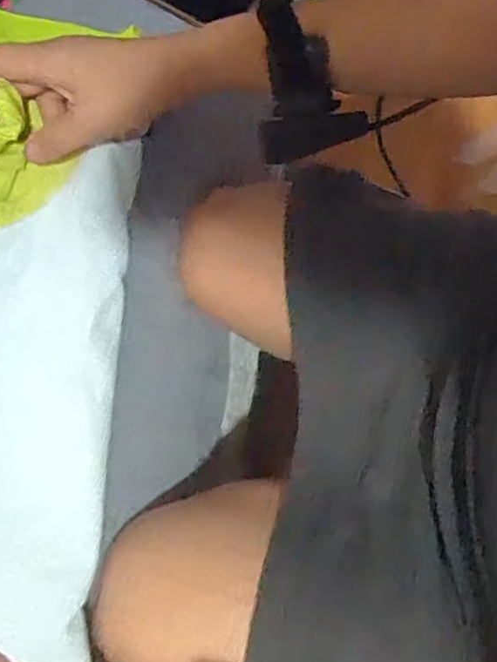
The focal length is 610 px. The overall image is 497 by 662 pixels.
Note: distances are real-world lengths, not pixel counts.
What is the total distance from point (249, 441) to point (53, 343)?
1.264ft

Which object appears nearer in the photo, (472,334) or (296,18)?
(296,18)

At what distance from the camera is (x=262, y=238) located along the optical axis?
0.443m

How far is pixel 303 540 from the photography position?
42.1 centimetres

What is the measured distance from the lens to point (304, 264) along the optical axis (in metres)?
0.433

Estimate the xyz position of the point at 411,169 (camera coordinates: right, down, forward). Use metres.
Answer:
(0.255, -0.253, 0.906)

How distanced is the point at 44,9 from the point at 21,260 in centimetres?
21.9

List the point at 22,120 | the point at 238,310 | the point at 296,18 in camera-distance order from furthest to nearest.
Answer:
the point at 238,310 → the point at 22,120 → the point at 296,18

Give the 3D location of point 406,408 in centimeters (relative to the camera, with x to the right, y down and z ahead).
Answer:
(11.0, 5.2, 42.6)

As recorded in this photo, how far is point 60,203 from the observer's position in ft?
1.418

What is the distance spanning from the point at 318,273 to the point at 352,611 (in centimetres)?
21.3

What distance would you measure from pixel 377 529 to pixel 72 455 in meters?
0.206

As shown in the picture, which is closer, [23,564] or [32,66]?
[32,66]

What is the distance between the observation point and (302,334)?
440mm

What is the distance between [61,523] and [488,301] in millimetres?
313

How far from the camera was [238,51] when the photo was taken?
0.341 m

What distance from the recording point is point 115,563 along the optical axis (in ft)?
1.431

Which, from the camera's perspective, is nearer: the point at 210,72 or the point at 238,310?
the point at 210,72

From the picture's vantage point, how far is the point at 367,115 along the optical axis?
0.382 m

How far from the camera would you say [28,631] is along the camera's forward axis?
40.8 cm

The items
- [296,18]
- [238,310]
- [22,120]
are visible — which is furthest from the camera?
[238,310]

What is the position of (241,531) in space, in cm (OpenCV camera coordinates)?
(-0.3, 12.9, 42.7)

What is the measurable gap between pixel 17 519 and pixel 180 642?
12.6 cm
